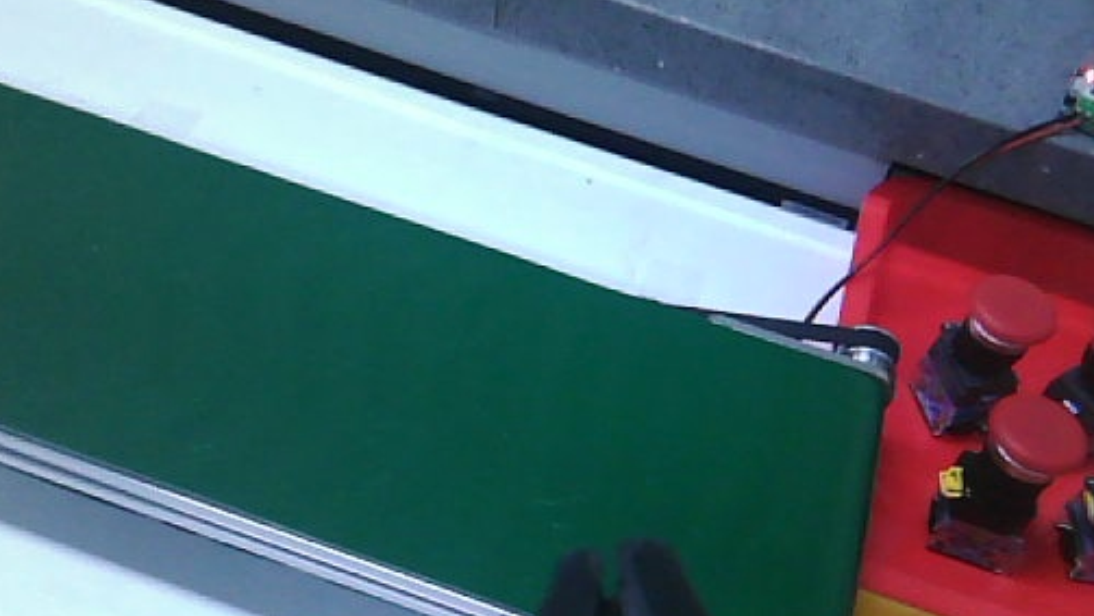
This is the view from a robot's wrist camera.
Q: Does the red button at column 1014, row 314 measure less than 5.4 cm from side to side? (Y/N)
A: Y.
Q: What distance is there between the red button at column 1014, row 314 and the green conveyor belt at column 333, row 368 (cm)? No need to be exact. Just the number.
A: 28
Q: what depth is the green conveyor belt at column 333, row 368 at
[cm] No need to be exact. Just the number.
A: 39
